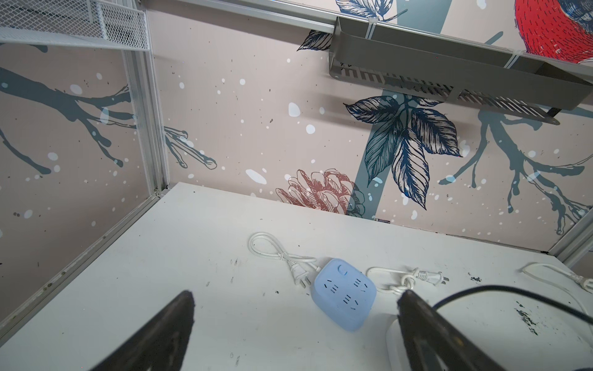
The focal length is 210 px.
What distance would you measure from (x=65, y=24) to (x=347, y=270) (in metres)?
0.575

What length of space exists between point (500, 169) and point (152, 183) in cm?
94.2

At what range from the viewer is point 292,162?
22.63 inches

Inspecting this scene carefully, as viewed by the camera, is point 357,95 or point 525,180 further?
point 525,180

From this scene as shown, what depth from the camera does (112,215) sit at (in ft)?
1.572

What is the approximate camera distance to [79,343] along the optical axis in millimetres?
269

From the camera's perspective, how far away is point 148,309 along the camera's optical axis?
0.314 metres

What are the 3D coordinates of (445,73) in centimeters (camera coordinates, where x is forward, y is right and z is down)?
(31.5, 22.8, -15.2)

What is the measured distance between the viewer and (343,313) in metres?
0.330

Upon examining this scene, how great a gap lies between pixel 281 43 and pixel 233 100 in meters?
0.165

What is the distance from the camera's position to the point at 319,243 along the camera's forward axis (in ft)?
1.606

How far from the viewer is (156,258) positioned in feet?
1.267

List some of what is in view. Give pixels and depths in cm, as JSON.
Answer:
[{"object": "blue socket block", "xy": [344, 294], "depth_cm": 35.7}]

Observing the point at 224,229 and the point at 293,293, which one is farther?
the point at 224,229

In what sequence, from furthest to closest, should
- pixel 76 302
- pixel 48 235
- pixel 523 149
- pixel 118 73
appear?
pixel 523 149 → pixel 118 73 → pixel 48 235 → pixel 76 302

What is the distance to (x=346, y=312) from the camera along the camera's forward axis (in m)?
0.331

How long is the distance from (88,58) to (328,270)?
1.860ft

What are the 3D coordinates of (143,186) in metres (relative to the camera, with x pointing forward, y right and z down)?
(0.563, -0.410, 0.013)
